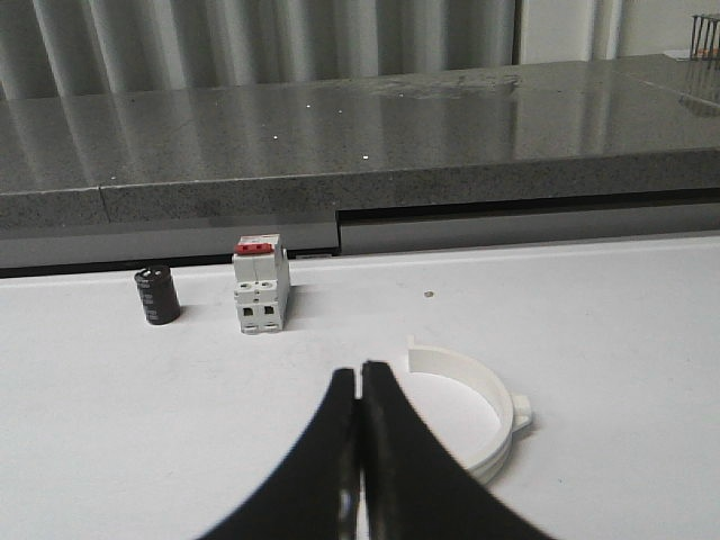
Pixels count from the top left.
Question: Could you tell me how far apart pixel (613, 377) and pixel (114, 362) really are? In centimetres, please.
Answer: 38.1 cm

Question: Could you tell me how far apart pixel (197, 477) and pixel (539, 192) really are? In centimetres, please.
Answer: 39.4 cm

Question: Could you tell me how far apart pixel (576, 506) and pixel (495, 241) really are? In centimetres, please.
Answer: 32.7 cm

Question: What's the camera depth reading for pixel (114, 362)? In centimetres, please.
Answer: 45.1 cm

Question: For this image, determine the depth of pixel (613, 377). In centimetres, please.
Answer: 39.1 cm

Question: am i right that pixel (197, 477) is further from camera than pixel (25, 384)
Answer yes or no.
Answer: No

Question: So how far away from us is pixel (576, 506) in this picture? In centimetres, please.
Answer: 30.0 cm

